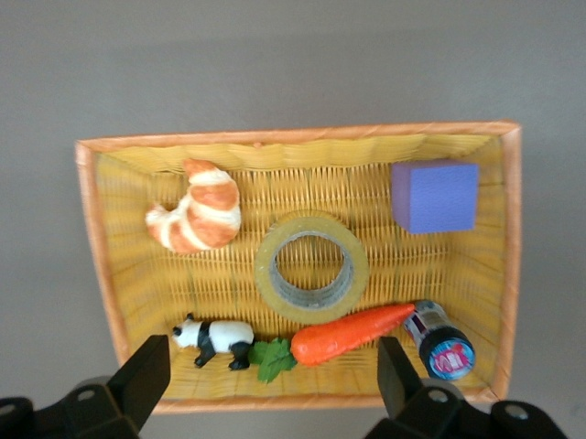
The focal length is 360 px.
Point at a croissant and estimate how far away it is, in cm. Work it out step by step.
Location: (204, 223)
Edges: (171, 251), (227, 174)
Size in the image = sqrt((227 - 171)^2 + (251 - 174)^2) = 95 px
True size: about 9.5 cm
Distance from the camera = focal length * true size / size in the image = 360 * 9.5 / 95 = 36.0 cm
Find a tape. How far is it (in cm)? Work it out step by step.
Location: (320, 305)
Edges: (262, 240), (360, 296)
Size in the image = sqrt((360 - 262)^2 + (296 - 240)^2) = 113 px
True size: about 11.3 cm
Distance from the camera = focal length * true size / size in the image = 360 * 11.3 / 113 = 36.0 cm
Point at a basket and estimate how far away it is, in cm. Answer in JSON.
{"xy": [332, 171], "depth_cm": 37.9}
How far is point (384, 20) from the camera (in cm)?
34.9
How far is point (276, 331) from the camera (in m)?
0.42
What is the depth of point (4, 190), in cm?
38.4
